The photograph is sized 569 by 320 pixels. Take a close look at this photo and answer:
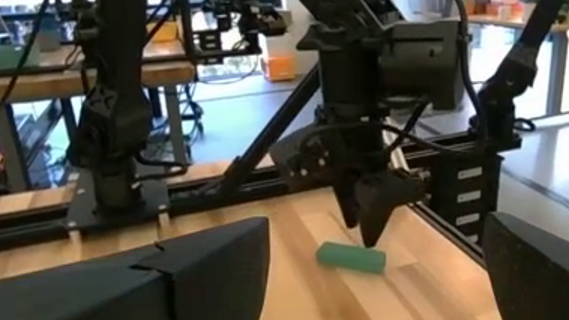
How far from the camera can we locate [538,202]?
2.424 meters

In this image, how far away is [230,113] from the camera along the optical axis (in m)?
4.059

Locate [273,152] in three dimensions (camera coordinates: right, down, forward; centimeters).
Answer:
(-0.9, -0.7, 47.7)

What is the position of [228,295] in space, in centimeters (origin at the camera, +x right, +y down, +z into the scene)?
(-0.9, 2.2, 8.0)

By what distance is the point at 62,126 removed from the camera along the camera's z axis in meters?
2.905

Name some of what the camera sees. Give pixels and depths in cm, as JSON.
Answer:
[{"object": "green block", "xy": [353, 257], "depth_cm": 52.8}]

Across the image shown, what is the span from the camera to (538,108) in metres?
3.579

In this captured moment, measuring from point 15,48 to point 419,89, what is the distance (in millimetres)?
1898

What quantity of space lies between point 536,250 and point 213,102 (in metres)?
4.414

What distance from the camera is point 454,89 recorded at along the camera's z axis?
39.4 centimetres

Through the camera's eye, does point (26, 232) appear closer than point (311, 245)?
No

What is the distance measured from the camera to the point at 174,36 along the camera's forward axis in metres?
2.246

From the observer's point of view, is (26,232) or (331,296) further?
(26,232)

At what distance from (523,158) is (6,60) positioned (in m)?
2.794

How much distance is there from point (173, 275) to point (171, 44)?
2.226 meters

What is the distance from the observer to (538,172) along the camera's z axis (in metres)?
2.764

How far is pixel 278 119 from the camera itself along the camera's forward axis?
68.1cm

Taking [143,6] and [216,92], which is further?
[216,92]
